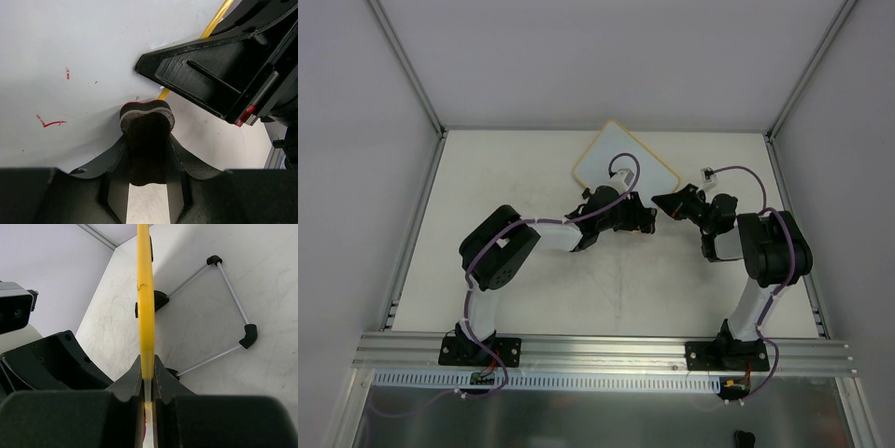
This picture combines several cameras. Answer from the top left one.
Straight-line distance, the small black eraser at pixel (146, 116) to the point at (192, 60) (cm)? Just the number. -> 4.8
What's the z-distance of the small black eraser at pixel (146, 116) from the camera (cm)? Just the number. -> 12.5
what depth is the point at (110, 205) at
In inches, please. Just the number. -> 2.6
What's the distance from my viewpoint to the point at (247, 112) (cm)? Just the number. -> 14.1
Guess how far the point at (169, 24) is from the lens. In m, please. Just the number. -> 0.110
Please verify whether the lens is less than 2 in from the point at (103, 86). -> nope
